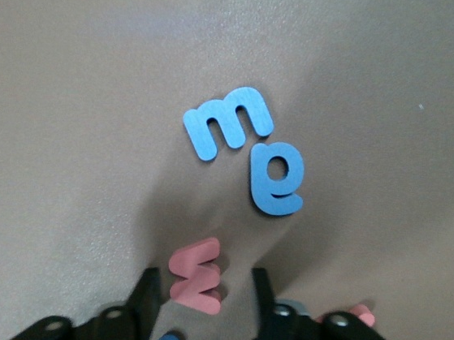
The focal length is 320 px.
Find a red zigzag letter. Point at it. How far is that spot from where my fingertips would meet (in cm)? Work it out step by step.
Where the fingertips would meet: at (205, 281), depth ≈ 16.4 cm
Red zigzag letter: at (197, 277), depth ≈ 15.1 cm
Forward = object depth - fingertip depth = 15.1 - 16.4 = -1.3 cm
Right of the fingertips ≈ -0.3 cm
Down from the fingertips ≈ -0.7 cm
Straight-line distance = √(forward² + right² + down²) = √((-1.3)² + (-0.3)² + (-0.7)²) = 1.5 cm
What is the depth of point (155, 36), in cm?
14.5
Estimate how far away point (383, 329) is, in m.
0.160
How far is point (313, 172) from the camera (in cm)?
15.1
